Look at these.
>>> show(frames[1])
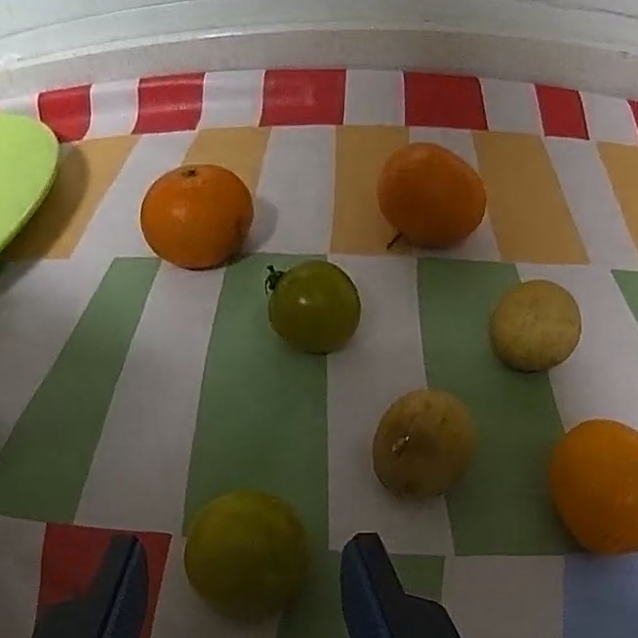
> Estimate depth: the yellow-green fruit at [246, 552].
5.0 inches.
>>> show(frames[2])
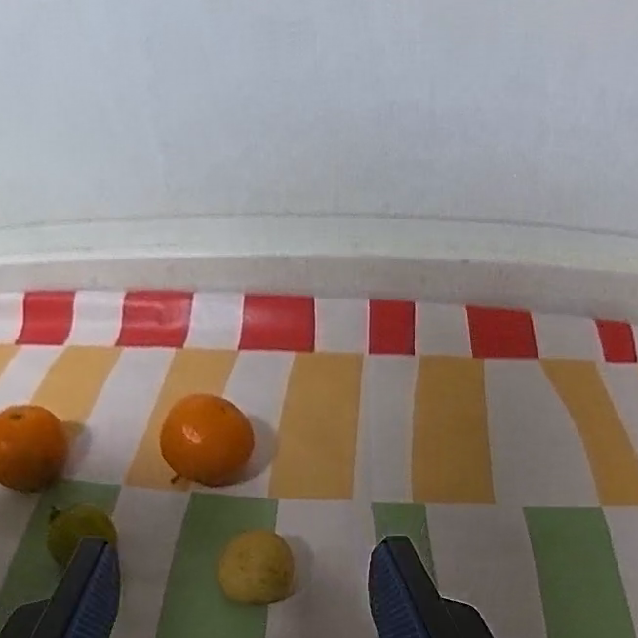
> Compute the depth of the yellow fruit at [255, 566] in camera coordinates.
8.0 inches.
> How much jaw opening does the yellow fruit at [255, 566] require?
1.1 inches.
